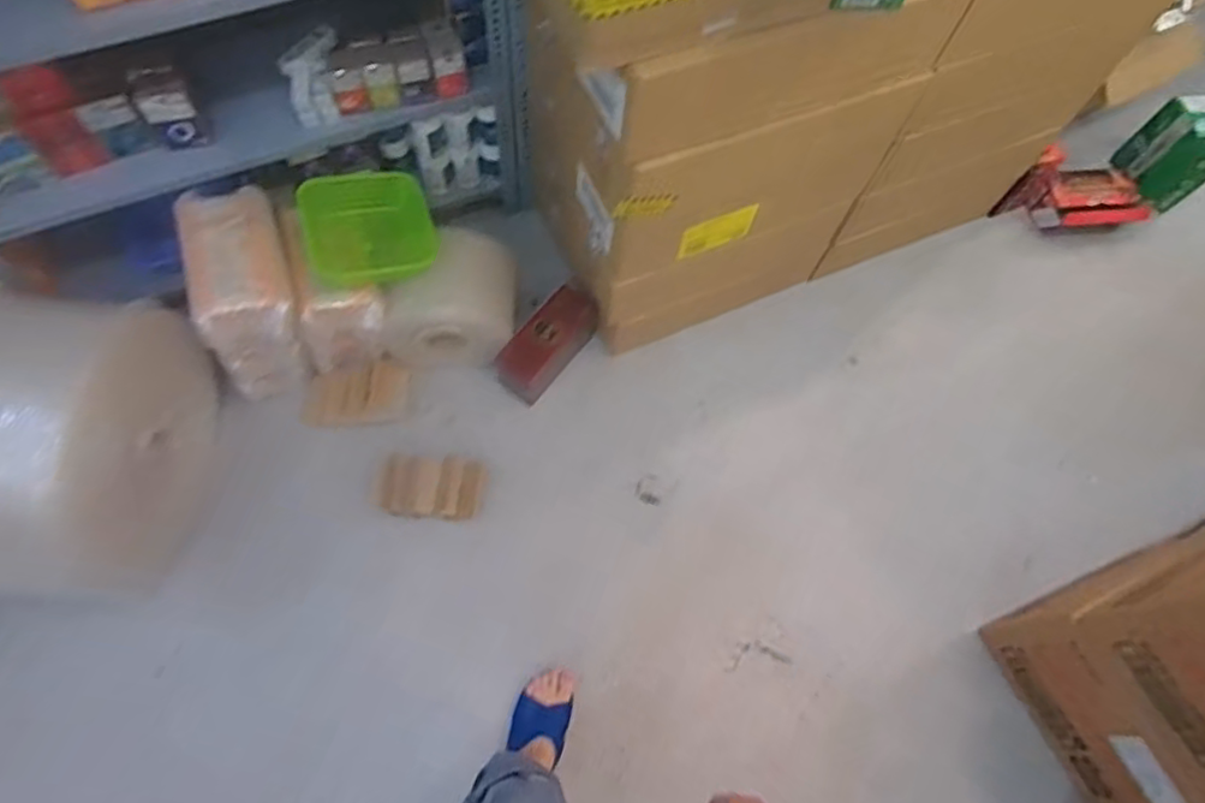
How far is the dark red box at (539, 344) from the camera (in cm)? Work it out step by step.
Opposite edges: (588, 294), (505, 388)
Real size: about 26.4 cm
Size in the image = sqrt((588 - 505)^2 + (388 - 294)^2) = 125 px
Focal length: about 720 px
Depth = focal length * real size / size in the image = 720 * 26.4 / 125 = 152.1 cm
